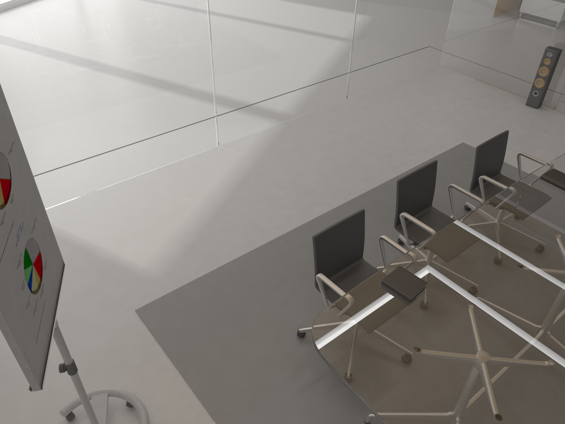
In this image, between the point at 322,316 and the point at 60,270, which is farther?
the point at 322,316

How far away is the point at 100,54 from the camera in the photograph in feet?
12.7

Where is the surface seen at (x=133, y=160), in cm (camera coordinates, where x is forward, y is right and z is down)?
(455, -139, -48)

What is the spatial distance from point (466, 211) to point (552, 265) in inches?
62.3

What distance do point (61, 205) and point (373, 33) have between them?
3.93 m

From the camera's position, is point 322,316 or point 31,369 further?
point 322,316

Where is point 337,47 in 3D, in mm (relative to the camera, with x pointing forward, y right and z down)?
(5504, 618, -1853)

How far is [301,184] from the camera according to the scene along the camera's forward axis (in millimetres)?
4602

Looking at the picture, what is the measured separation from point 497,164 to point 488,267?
1.49 metres

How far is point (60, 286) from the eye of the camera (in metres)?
2.14

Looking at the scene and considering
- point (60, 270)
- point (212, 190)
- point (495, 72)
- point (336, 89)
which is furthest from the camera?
point (495, 72)

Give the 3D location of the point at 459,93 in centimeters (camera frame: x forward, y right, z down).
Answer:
(627, 227, -152)

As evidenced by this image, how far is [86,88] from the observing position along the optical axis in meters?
3.94

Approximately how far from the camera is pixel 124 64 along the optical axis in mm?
4037

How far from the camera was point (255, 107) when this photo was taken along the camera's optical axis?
518 centimetres

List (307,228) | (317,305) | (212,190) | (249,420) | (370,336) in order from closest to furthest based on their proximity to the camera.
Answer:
(370,336)
(249,420)
(317,305)
(307,228)
(212,190)

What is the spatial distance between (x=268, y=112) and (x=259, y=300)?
2533mm

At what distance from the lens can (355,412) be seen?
111 inches

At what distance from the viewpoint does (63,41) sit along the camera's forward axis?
3652mm

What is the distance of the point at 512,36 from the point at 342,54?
2195 millimetres

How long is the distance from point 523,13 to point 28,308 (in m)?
6.17

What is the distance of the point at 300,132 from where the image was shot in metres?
5.39

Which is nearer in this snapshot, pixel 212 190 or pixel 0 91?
pixel 0 91
